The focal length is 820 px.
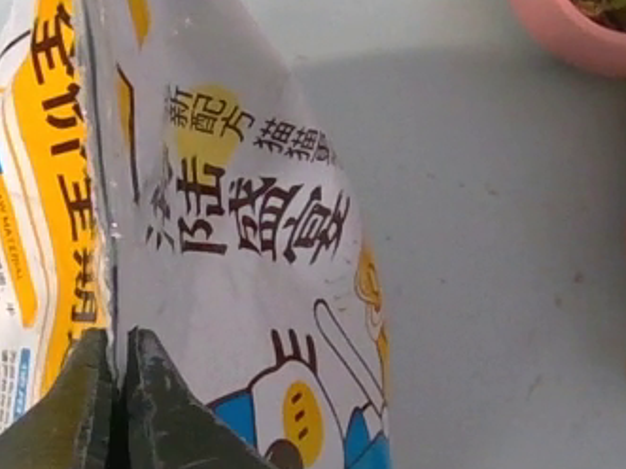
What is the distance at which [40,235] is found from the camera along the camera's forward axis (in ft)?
0.590

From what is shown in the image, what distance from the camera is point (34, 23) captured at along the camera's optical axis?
0.564 feet

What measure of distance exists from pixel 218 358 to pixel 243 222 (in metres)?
0.039

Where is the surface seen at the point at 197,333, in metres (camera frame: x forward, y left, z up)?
(0.192, 0.028, -0.024)

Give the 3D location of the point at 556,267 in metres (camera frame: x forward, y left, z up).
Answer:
(0.429, -0.113, -0.017)

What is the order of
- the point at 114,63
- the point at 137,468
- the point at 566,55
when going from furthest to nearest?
the point at 566,55
the point at 114,63
the point at 137,468

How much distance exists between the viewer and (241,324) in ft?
0.688

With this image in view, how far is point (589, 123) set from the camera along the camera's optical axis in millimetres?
435

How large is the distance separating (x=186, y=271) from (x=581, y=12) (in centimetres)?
27.9

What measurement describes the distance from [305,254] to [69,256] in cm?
8.7

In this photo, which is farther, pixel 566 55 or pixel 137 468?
pixel 566 55

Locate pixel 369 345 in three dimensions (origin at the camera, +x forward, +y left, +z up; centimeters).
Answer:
(28.1, -1.7, -3.7)

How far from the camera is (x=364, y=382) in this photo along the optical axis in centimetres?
26.8

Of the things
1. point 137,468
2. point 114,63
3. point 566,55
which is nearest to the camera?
point 137,468

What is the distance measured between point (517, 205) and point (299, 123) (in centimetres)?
23.1

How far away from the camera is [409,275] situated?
1.356 feet

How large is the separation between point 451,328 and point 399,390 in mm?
39

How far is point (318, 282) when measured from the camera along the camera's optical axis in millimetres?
253

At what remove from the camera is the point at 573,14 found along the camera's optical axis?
0.375 m

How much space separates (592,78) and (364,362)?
0.762 ft

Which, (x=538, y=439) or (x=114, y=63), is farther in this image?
(x=538, y=439)

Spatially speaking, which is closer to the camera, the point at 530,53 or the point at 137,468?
the point at 137,468

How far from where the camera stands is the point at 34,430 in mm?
89
